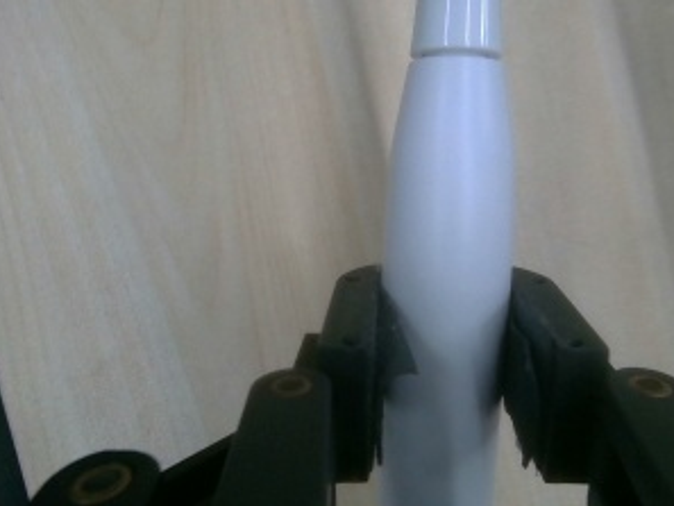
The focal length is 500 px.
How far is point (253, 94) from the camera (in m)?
0.139
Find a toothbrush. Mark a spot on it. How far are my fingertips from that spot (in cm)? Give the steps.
Where the fingertips would meet: pixel (433, 300), depth ≈ 11.2 cm
Toothbrush: pixel (445, 266), depth ≈ 8.2 cm
Ahead = object depth − fingertip depth = 8.2 − 11.2 = -3.0 cm
Right of the fingertips ≈ 0.0 cm
Down from the fingertips ≈ -0.7 cm
Total distance = √(ahead² + right² + down²) = √((-3.0)² + 0.0² + (-0.7)²) = 3.1 cm
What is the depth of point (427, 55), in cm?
8.0
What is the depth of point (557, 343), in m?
0.073
